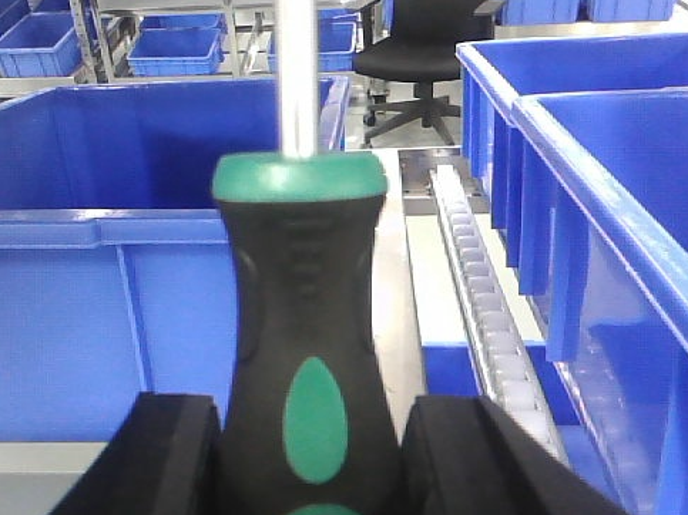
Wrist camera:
Q: Need depth of the spot at pixel (502, 144) from the camera. Answer in centimetres.
A: approximately 66.9cm
Q: Need depth of the spot at pixel (12, 206) from the camera. Answer in centimetres.
A: approximately 66.7cm
Q: Need depth of the spot at pixel (205, 83) from the camera. Answer in centimetres.
A: approximately 76.4cm
Q: Need depth of the spot at pixel (170, 313) from the camera. Answer in centimetres.
A: approximately 38.7cm
